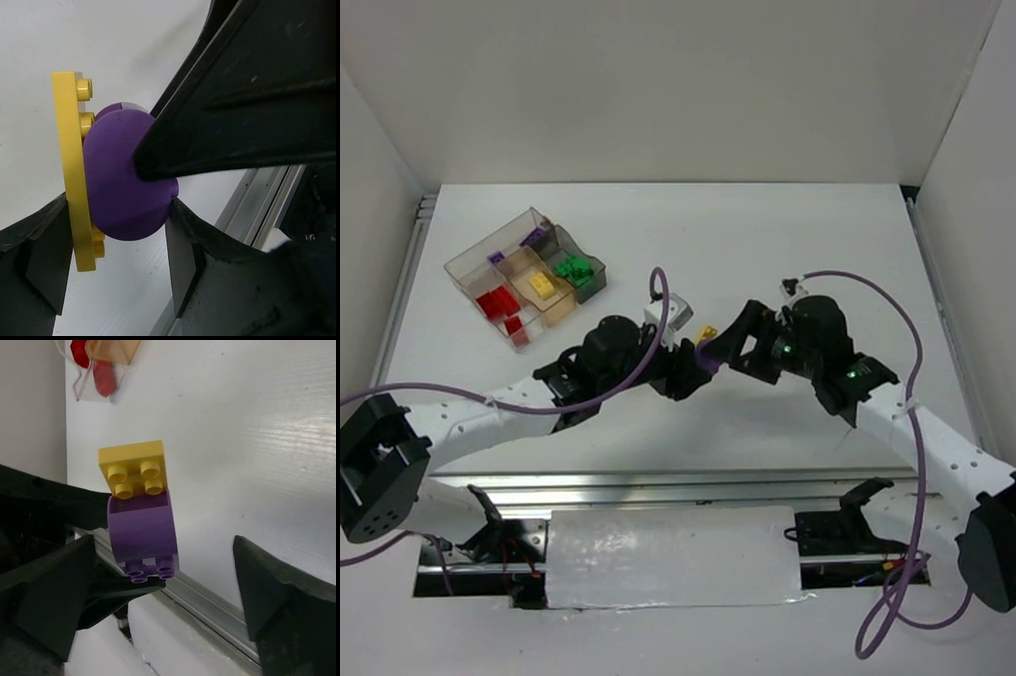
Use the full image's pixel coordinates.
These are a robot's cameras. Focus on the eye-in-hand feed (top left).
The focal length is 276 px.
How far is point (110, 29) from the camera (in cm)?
36.0
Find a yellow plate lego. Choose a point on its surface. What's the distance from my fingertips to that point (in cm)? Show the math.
Where the fingertips would meet: at (120, 201), depth ≈ 14.9 cm
Yellow plate lego: at (75, 175), depth ≈ 12.2 cm
Ahead = object depth - fingertip depth = 12.2 - 14.9 = -2.7 cm
Right of the fingertips ≈ -1.9 cm
Down from the fingertips ≈ -1.5 cm
Total distance = sqrt(ahead^2 + right^2 + down^2) = sqrt((-2.7)^2 + (-1.9)^2 + (-1.5)^2) = 3.6 cm
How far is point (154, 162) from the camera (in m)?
0.102
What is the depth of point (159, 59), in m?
0.372
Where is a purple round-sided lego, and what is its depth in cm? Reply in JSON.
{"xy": [125, 185], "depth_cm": 12.3}
